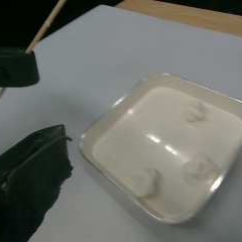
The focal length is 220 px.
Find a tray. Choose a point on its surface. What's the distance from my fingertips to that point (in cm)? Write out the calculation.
Where the fingertips would meet: at (169, 133), depth: about 11.2 cm
Tray: at (105, 125), depth: about 26.3 cm
Forward = object depth - fingertip depth = 26.3 - 11.2 = 15.1 cm
Right of the fingertips: about -6.5 cm
Down from the fingertips: about -0.1 cm
Straight-line distance = sqrt(forward^2 + right^2 + down^2) = sqrt(15.1^2 + (-6.5)^2 + (-0.1)^2) = 16.4 cm
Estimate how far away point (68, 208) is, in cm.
21.4
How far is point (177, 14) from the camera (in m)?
0.470
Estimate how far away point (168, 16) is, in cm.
47.3
